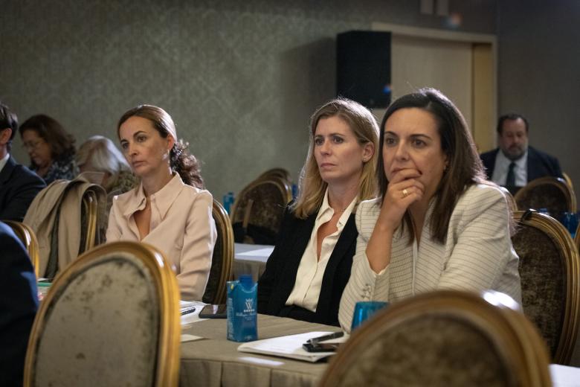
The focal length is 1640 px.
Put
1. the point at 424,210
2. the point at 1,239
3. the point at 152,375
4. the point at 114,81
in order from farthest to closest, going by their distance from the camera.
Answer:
1. the point at 114,81
2. the point at 424,210
3. the point at 1,239
4. the point at 152,375

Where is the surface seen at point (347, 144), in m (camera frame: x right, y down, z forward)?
(0.20, -0.17, 5.80)

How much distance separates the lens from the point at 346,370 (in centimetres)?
226

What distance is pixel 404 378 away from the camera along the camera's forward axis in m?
2.08

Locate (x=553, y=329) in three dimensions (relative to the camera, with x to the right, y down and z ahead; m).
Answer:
(0.76, 0.39, 4.73)

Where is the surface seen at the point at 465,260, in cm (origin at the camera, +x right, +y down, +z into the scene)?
(44, 17, 412)

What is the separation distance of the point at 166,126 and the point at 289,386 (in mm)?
3449

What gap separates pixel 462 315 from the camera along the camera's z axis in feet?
6.58

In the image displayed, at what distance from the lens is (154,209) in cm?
644

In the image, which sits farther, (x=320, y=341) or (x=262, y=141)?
(x=262, y=141)

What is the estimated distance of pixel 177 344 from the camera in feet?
9.31

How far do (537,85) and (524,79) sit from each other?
0.39 metres

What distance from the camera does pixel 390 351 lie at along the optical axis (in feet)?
7.04

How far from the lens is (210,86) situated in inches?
646

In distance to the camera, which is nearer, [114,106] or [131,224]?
[131,224]

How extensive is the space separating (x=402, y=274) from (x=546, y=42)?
14.6 meters

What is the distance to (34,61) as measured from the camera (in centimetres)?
1446

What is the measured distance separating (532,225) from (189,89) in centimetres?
1130

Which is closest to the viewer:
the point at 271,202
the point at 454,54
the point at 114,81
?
the point at 271,202

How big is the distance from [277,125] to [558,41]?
352 centimetres

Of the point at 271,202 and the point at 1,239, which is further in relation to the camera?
the point at 271,202

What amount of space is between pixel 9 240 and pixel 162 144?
326 cm

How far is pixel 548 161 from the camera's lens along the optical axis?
49.0ft
